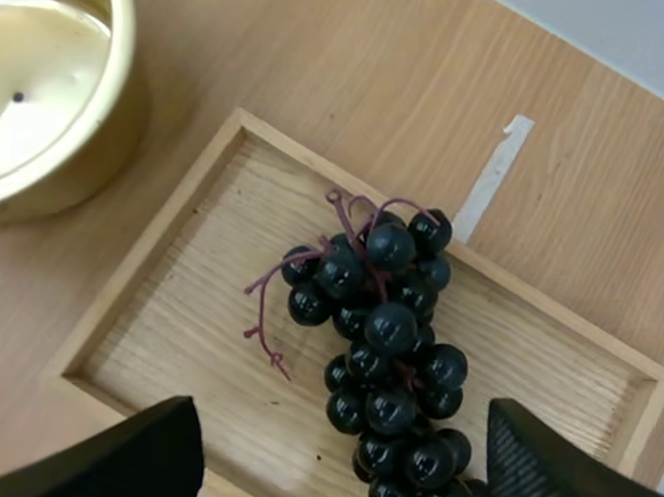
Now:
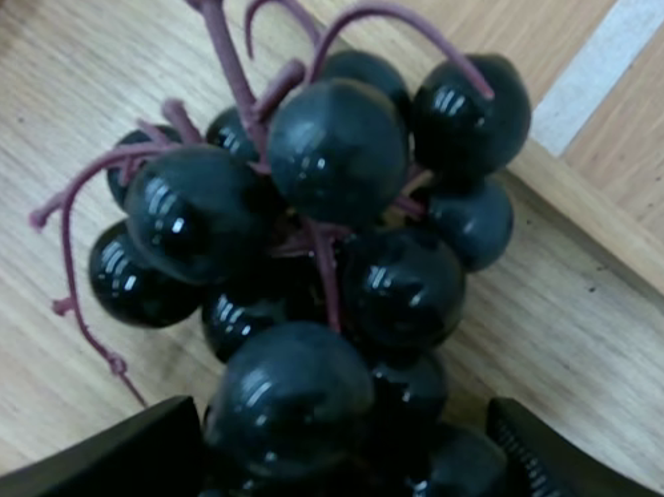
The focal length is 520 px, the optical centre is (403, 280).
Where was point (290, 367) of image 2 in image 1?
[389, 314]
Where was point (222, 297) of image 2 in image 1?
[343, 308]
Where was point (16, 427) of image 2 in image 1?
[212, 406]
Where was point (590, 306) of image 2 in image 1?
[489, 308]
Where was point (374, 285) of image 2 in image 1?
[405, 294]
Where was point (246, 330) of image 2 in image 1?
[355, 320]
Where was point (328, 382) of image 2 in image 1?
[401, 317]
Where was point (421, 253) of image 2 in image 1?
[419, 281]
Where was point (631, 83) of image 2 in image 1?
[491, 210]
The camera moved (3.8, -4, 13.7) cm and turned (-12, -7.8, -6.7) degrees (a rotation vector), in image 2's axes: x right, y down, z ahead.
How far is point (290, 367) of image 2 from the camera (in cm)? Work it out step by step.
Same point in image 1: (389, 314)
Lens distortion: small
With the camera's turn undone = (389, 314) rotated by (12, 7.8, 6.7) degrees = (463, 207)
Parallax in x = 463 - 290 = 173 px
Pixels from centre = 463 - 403 = 60 px
Depth = (focal length · move right - pixels from centre · move ahead) / parallax = (520 · 3.8 - 60 · 13.7) / 173 = (1976 - 822) / 173 = 1154 / 173 = 6.7 cm
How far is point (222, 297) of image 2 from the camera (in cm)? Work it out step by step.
Same point in image 1: (343, 308)
Lens distortion: small
With the camera's turn undone = (343, 308) rotated by (12, 7.8, 6.7) degrees = (417, 196)
Parallax in x = 417 - 222 = 195 px
Pixels from centre = 417 - 403 = 14 px
Depth = (focal length · move right - pixels from centre · move ahead) / parallax = (520 · 3.8 - 14 · 13.7) / 195 = (1976 - 191.8) / 195 = 1784.2 / 195 = 9.1 cm
